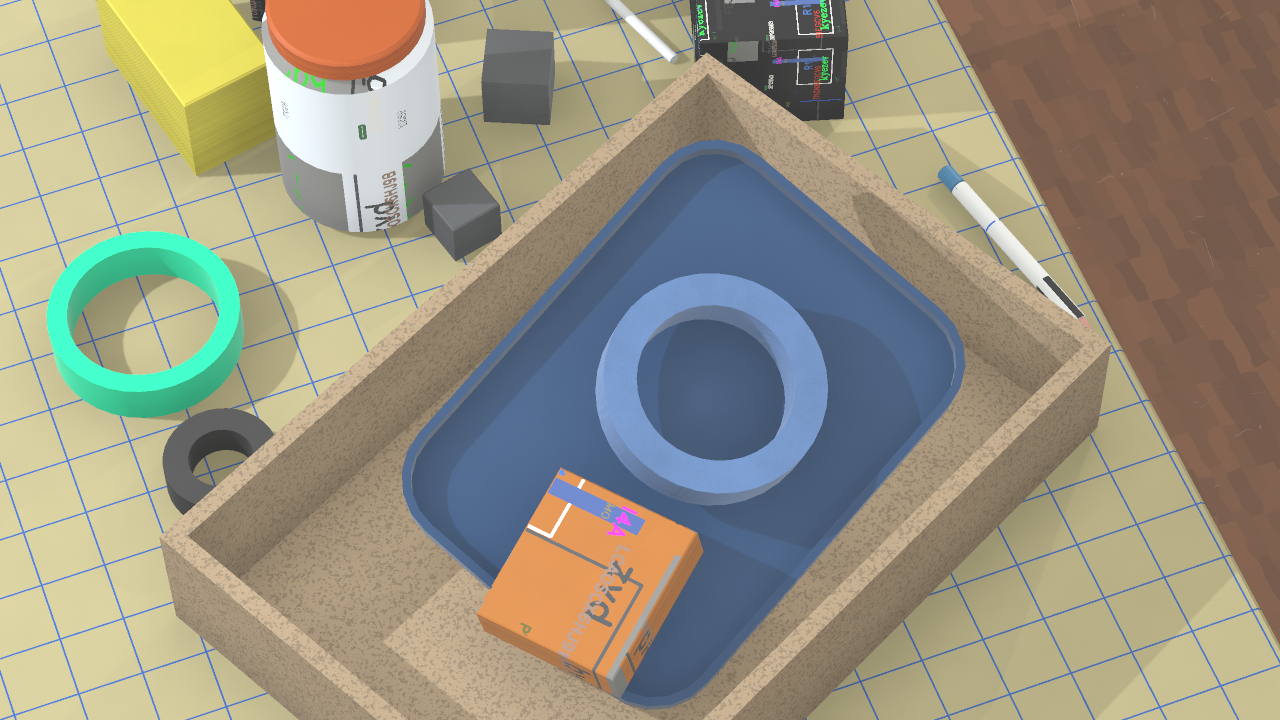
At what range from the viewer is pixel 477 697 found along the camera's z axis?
1.88m

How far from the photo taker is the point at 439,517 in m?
1.89

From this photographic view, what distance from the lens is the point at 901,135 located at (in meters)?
2.06

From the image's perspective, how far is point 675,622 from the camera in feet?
6.18

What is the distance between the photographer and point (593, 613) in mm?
1842

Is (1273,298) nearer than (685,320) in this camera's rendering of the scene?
No

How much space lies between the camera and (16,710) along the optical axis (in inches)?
74.23

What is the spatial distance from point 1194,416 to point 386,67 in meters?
0.93

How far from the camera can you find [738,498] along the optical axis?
6.158 feet

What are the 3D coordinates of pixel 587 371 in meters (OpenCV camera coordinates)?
(-0.025, 0.006, 1.909)

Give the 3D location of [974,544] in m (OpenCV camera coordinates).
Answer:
(0.162, 0.089, 1.924)

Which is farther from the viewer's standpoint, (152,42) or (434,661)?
(152,42)

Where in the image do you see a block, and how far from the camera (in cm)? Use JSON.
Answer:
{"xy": [193, 73], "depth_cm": 201.2}

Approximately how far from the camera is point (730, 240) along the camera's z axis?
192.2 cm

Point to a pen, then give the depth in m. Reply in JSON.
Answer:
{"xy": [1008, 242], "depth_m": 2.016}

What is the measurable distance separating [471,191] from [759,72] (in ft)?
0.52

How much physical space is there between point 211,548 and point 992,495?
0.37 metres

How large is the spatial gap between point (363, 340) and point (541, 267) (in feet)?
0.33

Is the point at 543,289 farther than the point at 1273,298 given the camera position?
No
